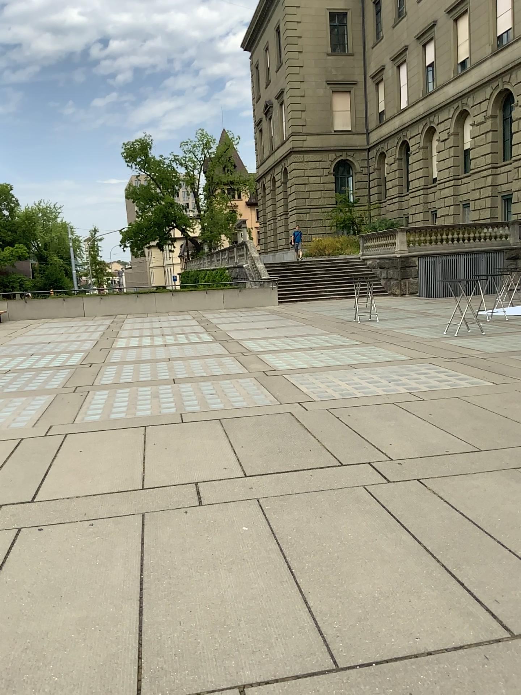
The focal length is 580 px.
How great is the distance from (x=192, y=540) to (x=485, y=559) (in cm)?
156

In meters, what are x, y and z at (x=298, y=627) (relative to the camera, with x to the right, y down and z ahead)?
(0.16, 1.19, 2.44)

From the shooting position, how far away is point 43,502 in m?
3.87

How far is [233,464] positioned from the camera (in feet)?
14.7

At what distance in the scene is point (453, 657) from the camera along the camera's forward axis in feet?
7.32

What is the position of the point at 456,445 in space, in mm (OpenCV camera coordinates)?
(1576, 809, 4684)

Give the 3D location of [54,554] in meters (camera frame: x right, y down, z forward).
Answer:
(-1.14, 1.15, 3.18)

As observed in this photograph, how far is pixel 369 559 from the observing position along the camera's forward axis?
9.75ft

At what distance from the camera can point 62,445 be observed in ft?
16.3

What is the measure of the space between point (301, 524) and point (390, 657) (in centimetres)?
122

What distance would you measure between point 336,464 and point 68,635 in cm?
241

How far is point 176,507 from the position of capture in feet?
12.2

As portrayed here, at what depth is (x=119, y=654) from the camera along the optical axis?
2316 mm

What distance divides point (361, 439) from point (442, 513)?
58.6 inches

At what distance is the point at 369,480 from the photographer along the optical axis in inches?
159

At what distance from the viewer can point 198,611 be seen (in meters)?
2.59
